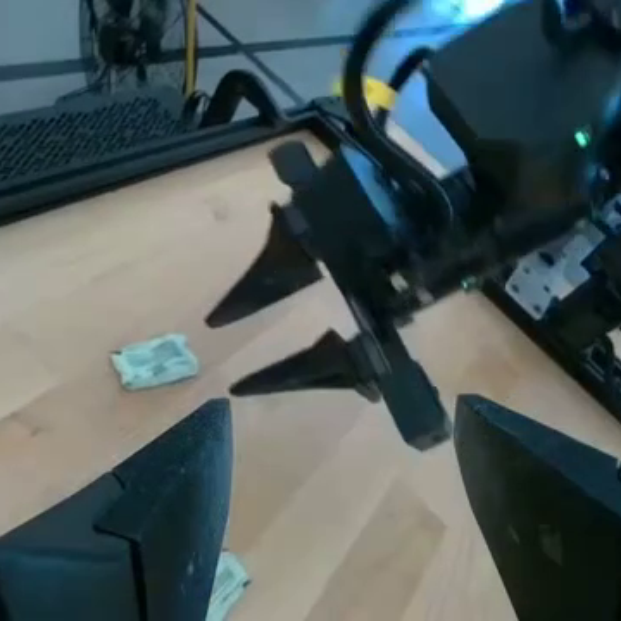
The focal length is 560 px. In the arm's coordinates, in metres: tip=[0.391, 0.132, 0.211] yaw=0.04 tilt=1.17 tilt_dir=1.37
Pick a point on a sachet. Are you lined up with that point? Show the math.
Sachet: at (156, 361)
Going straight down, the gripper lands: below the picture
Offset right in the picture: about 0.007 m
Offset up in the picture: about 0.164 m
Picture right, in the arm's axes = (cos(yaw), sin(yaw)) = (cos(0.04), sin(0.04)) = (0.999, 0.040)
Picture up, in the arm's axes = (-sin(yaw), cos(yaw)) = (-0.040, 0.999)
Move = offset right * picture right + offset up * picture up = 0.007 * (0.999, 0.040) + 0.164 * (-0.040, 0.999) = (0.000, 0.164) m
Target = tip + move = (0.391, 0.132) + (0.000, 0.164) = (0.391, 0.296) m
Length of the move = sqrt(0.000^2 + 0.164^2) = 0.164 m
Lined up (within 0.02 m)? 0.164 >= 0.02, so no
